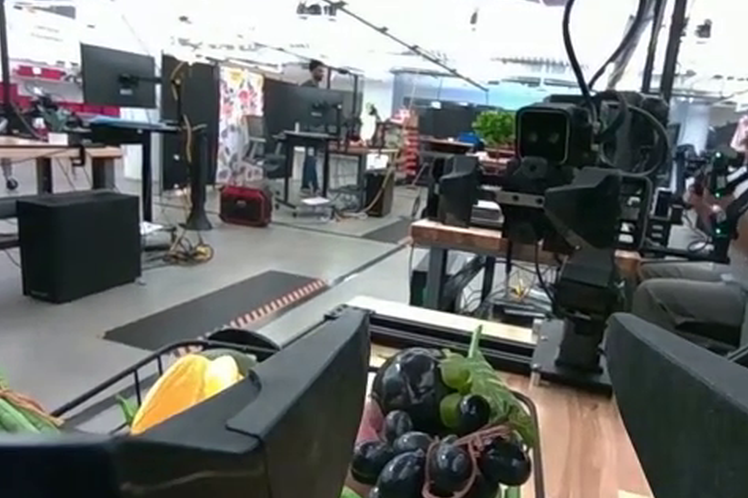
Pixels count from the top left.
I need to move sideways to line up with the yellow fruit at 172,396, and the move is 16.0 cm to the left.
Viewed through the wrist-mounted camera, the yellow fruit at 172,396 is displaced vertically from the gripper's boresight by 11.2 cm down.
The distance between the lens and the yellow fruit at 172,396 is 27.1 cm.
